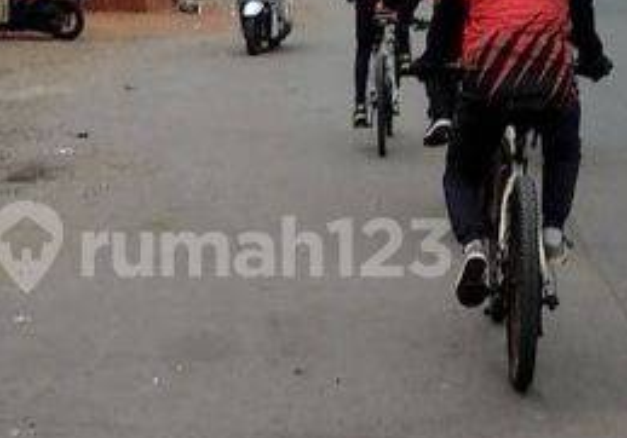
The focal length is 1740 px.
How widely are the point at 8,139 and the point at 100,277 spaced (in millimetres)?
4699

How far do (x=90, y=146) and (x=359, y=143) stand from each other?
184cm

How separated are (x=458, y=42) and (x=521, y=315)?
1278 millimetres

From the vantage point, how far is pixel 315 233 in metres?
8.78

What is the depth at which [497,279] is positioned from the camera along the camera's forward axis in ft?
21.7

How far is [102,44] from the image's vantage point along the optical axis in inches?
804

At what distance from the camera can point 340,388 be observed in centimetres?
606

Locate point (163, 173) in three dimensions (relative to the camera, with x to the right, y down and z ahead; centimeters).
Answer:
(-93, -28, 1071)

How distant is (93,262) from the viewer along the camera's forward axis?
8.15 metres

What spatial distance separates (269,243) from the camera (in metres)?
8.54

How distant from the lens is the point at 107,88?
15.7m

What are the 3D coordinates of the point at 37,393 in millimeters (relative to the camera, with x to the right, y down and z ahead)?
(-956, 604, 5976)

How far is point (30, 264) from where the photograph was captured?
26.6 feet

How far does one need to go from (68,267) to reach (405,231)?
1789 mm

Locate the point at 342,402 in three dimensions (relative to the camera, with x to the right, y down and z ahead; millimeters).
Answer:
(98, 621, 5876)

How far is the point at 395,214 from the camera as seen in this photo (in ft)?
30.5

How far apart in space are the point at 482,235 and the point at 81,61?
1223cm
